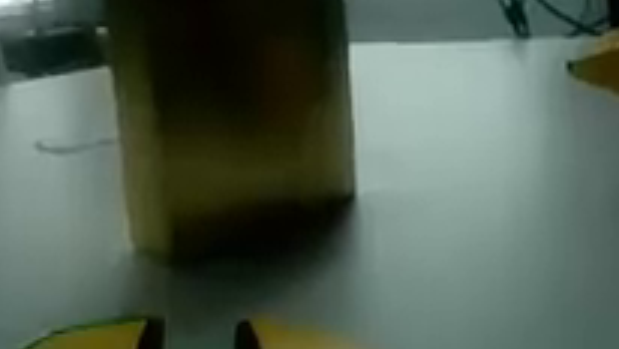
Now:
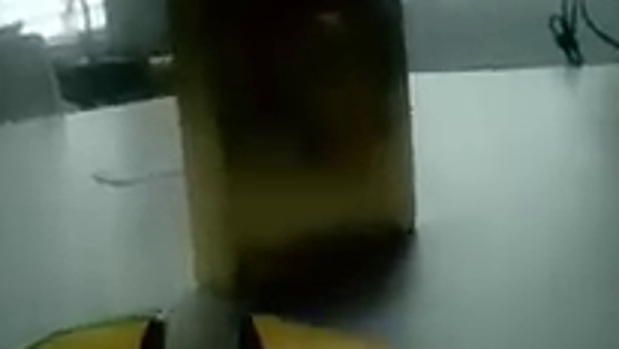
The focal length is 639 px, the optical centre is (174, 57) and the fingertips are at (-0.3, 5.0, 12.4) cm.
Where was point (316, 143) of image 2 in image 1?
[252, 108]
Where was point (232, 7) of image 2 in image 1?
out of view
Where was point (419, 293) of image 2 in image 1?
[362, 261]
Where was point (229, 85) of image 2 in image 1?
[163, 49]
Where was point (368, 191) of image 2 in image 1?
[305, 157]
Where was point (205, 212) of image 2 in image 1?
[140, 177]
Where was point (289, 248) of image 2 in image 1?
[225, 214]
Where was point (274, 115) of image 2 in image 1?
[209, 80]
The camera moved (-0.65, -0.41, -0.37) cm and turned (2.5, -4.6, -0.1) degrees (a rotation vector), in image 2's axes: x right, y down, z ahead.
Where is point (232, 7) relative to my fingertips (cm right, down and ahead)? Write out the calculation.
In image 1: out of view, so can't triangulate
Depth ≈ 28.2 cm
Right of the camera = (x − centre x) × depth / focal length = (232 − 174) × 28.2 / 639 = 2.6 cm
Down from the camera = (y − centre y) × depth / focal length = (7 − 57) × 28.2 / 639 = -2.2 cm
From the fingertips = (right, down, depth) − fingertips = (2.6, -2.2, 28.2) − (-0.3, 5.0, 12.4) = (2.9, -7.2, 15.8) cm
Between the fingers? no
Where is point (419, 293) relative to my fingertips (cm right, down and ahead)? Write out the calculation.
In image 1: (362, 261)
Lens distortion: too large to triangulate
Depth ≈ 25.8 cm
Right of the camera ≈ 11.0 cm
Down from the camera ≈ 10.6 cm
From the fingertips = (right, down, depth) − fingertips = (11.0, 10.6, 25.8) − (-0.3, 5.0, 12.4) = (11.3, 5.6, 13.4) cm
Between the fingers? no
